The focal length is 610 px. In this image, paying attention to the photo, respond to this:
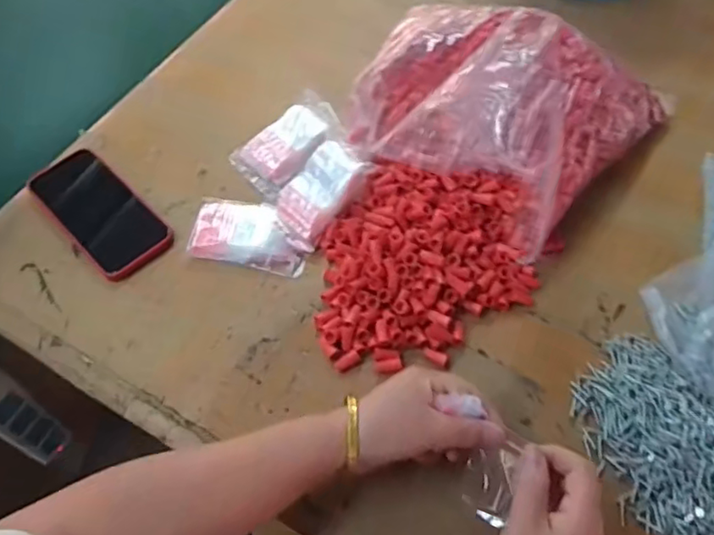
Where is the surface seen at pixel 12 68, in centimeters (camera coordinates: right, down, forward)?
(-78.6, -45.5, 134.9)

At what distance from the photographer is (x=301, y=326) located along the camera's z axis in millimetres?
564

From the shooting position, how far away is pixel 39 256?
60.1cm

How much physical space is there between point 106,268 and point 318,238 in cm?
21.3

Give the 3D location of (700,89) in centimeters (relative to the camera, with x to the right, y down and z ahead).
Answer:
(43.3, -22.5, 79.0)

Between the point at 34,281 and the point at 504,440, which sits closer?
the point at 504,440

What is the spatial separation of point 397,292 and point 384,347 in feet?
0.17

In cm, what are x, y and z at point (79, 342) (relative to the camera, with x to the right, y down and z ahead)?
(-25.9, 7.0, 55.5)

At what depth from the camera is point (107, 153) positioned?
2.190 feet

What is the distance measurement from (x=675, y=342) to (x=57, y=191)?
0.62m

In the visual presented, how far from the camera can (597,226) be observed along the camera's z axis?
630 mm

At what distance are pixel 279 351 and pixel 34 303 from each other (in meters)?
0.25

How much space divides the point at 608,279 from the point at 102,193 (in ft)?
1.71

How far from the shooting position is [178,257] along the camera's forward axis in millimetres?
601

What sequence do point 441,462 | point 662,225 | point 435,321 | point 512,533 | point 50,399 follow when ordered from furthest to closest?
point 50,399
point 662,225
point 435,321
point 441,462
point 512,533

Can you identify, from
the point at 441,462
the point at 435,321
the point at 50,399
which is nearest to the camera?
the point at 441,462

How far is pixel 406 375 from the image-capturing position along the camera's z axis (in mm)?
472

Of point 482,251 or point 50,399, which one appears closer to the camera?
point 482,251

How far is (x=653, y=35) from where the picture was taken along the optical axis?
81.3cm

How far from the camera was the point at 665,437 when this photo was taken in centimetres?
49.7

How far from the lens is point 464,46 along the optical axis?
0.64 m

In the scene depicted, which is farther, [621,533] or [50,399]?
[50,399]

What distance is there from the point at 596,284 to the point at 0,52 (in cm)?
137.1
